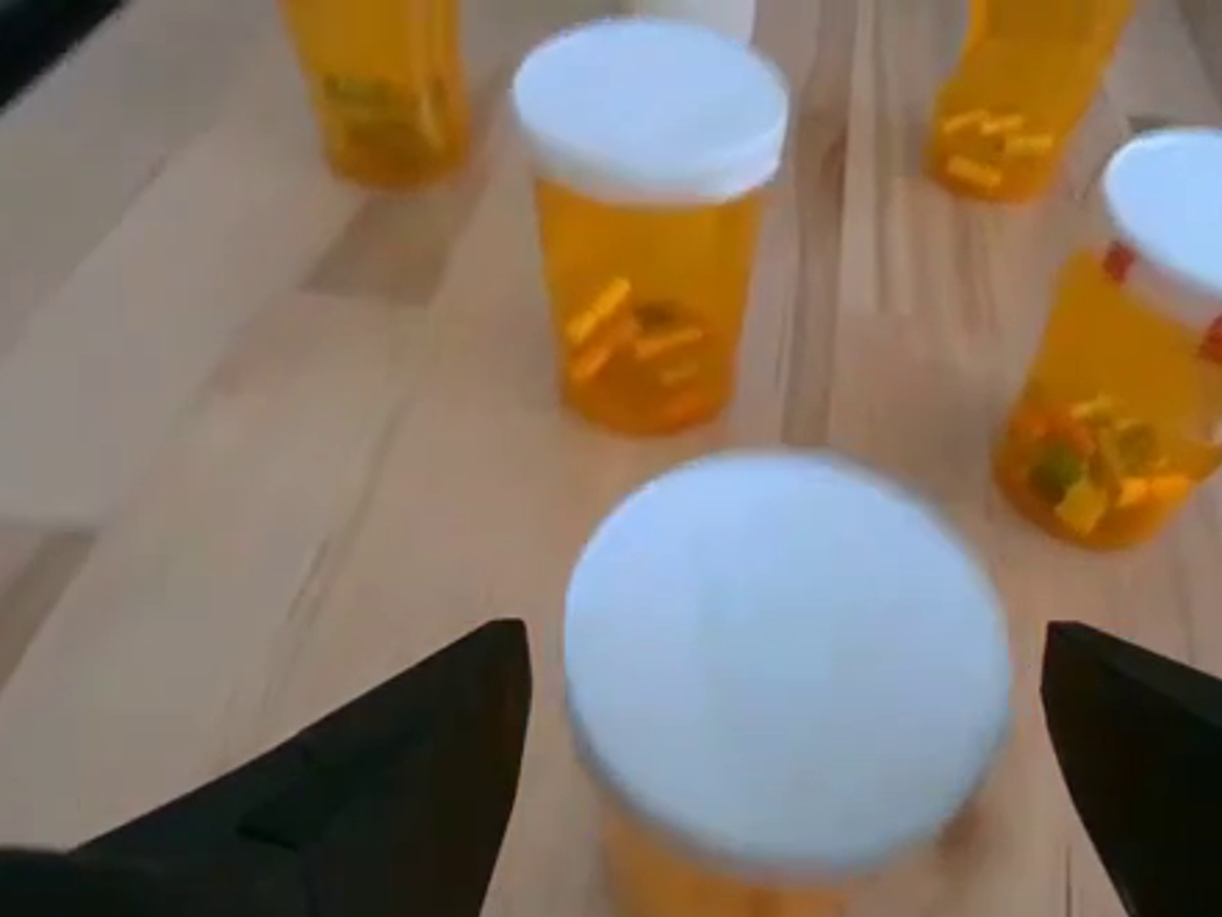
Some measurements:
Is the 2 centimetres finger gap wide enough to fit the white cap at (788, 663)? Reply YES or NO. NO.
For the bottle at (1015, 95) to reach the white cap at (788, 663), which depth direction relative to the camera is needed: farther or closer? Closer.
Is the white cap at (788, 663) positioned on the right or on the left of the bottle, as seen in the image? Left.
If someone slid the white cap at (788, 663) over to the bottle, would it travel up or down in the frame? Up.
